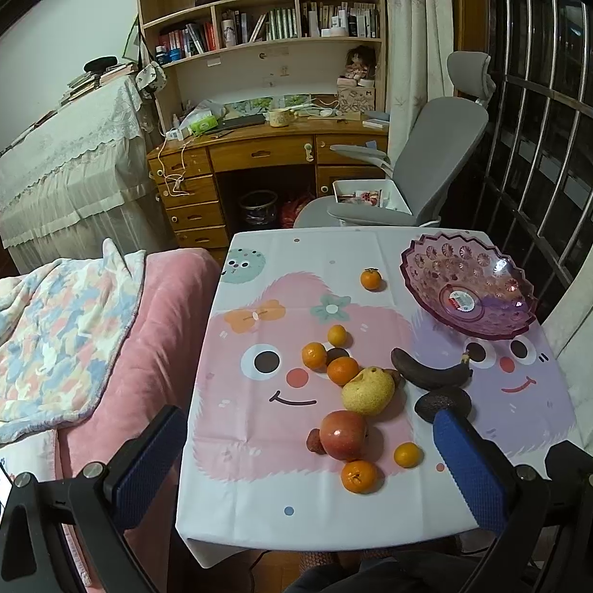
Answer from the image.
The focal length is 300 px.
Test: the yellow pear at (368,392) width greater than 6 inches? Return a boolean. false
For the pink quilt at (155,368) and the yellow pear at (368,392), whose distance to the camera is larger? the pink quilt
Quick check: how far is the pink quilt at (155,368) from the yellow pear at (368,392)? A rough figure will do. approximately 21 inches
